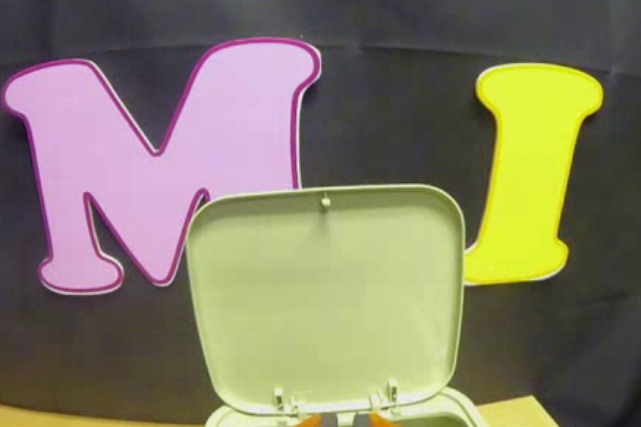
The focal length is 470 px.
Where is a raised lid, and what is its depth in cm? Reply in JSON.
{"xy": [327, 297], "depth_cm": 30.5}
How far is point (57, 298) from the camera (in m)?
0.506
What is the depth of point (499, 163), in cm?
49.4
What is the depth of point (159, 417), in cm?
63.0
